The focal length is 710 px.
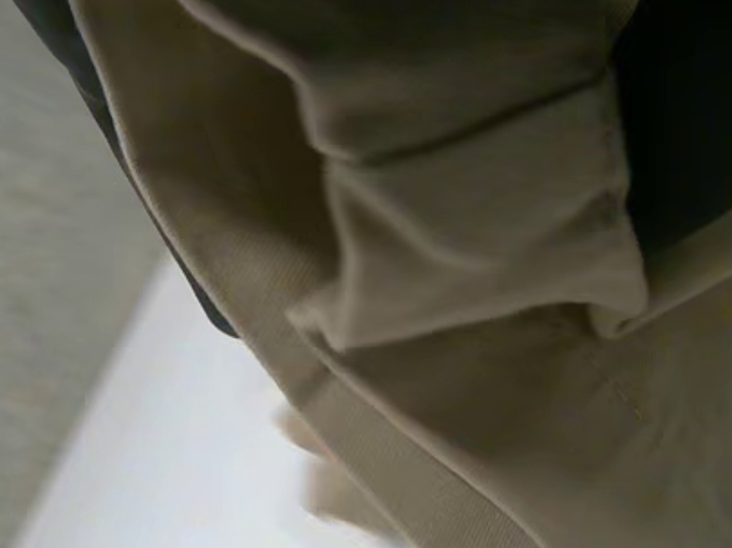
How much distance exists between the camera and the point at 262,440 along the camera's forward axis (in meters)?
0.462

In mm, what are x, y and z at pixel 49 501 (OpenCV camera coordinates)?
(-301, 219, 692)

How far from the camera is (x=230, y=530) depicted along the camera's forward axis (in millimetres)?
452

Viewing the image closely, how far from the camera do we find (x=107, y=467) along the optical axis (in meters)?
0.622

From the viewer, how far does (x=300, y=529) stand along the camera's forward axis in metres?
0.407

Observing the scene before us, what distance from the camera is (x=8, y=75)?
67.8 centimetres

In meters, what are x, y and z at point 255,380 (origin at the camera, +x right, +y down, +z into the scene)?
(-0.076, 0.075, 0.500)

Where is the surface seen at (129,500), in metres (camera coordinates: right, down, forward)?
(-0.186, 0.179, 0.566)

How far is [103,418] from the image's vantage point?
2.232 feet

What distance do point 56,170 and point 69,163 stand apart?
1.3cm

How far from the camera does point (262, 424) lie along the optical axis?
0.469m

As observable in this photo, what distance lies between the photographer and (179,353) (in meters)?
0.610

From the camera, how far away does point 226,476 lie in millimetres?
478

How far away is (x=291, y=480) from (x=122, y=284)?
38.7 centimetres
